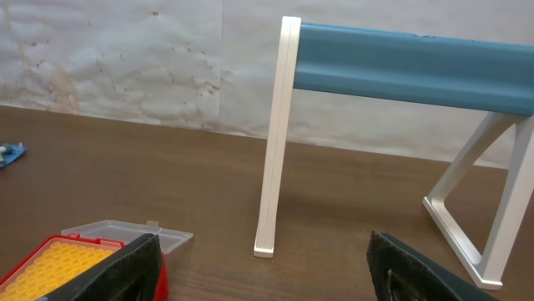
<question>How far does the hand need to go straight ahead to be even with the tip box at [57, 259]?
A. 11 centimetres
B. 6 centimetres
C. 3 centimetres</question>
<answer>A</answer>
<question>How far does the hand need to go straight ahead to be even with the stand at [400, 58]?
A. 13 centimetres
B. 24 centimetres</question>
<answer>B</answer>
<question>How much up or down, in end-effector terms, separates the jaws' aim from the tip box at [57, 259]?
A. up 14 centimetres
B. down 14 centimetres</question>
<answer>B</answer>
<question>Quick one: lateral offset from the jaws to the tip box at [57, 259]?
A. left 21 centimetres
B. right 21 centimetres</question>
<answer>A</answer>
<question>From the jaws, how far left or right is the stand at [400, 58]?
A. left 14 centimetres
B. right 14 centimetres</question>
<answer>B</answer>
